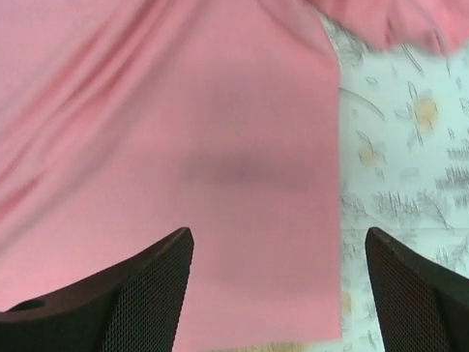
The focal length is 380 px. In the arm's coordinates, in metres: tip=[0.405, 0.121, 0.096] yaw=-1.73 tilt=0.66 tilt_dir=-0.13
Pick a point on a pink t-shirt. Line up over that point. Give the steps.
Pink t-shirt: at (165, 96)
Going straight down, the gripper lands at: (282, 188)
Gap right in the image: about -0.069 m
Gap up in the image: about 0.056 m
Image right, in the arm's axes = (cos(yaw), sin(yaw)) = (cos(-1.73), sin(-1.73)) = (-0.159, -0.987)
Image up, in the arm's axes = (-sin(yaw), cos(yaw)) = (0.987, -0.159)
Move = gap right * image right + gap up * image up = -0.069 * (-0.159, -0.987) + 0.056 * (0.987, -0.159) = (0.066, 0.059) m
Target = tip + move = (0.405, 0.121) + (0.066, 0.059) = (0.471, 0.180) m
Length of the move = sqrt(0.066^2 + 0.059^2) = 0.089 m
Lined up to begin with (within 0.02 m)? 0.089 >= 0.02, so no
